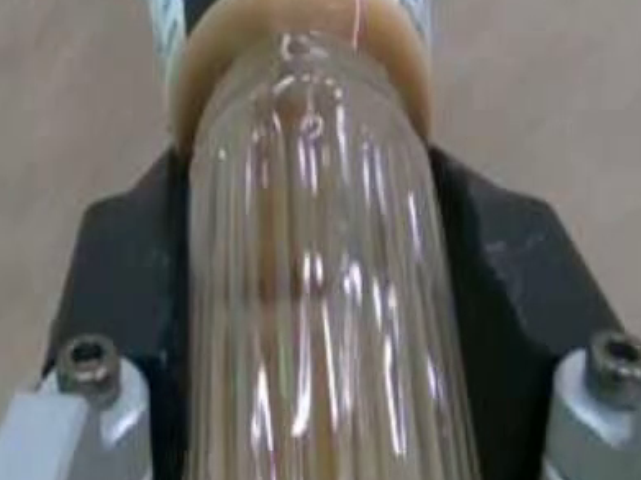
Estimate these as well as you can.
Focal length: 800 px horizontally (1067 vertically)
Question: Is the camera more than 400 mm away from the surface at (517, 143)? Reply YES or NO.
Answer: NO.

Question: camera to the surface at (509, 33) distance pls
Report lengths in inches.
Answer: 12.6 in.

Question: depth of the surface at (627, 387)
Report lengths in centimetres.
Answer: 8.8 cm.

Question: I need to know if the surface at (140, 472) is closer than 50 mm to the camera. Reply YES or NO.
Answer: NO.

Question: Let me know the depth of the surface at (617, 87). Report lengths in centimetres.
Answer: 31.2 cm.

